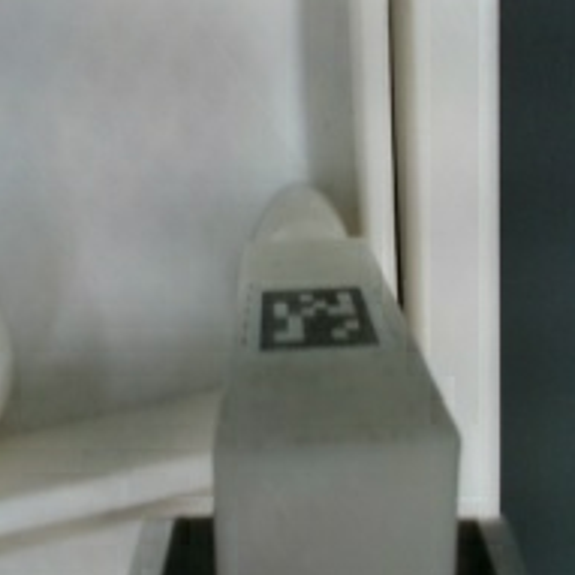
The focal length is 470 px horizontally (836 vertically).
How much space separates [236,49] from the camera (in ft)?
0.464

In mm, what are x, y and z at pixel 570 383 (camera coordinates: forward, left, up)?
(163, -97, -19)

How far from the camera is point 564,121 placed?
0.147 metres

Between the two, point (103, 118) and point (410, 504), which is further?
point (103, 118)

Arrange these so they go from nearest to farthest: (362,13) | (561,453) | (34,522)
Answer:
1. (362,13)
2. (34,522)
3. (561,453)

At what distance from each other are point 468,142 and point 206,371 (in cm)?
9.1

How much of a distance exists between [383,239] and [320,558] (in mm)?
72

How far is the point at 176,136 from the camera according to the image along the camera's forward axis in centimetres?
14.6

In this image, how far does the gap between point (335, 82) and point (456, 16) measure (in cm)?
3.9

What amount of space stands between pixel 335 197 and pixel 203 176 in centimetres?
4.1

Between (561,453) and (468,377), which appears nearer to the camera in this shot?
(468,377)

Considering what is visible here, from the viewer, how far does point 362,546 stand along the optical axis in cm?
6.1

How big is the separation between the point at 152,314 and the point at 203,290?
0.058 ft

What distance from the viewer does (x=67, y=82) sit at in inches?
5.64

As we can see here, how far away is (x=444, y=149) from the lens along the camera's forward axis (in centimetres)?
11.9

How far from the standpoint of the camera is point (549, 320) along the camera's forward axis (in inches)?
6.25

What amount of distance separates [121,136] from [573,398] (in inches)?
6.20

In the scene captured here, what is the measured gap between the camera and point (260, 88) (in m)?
0.143

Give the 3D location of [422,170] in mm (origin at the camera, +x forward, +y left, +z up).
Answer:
(120, -34, 17)

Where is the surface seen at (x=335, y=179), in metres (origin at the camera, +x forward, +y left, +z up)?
(0.148, -0.015, 0.019)

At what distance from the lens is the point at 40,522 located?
0.466 feet

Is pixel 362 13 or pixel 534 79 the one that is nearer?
pixel 362 13

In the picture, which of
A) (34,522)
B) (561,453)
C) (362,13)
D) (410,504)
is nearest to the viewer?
(410,504)
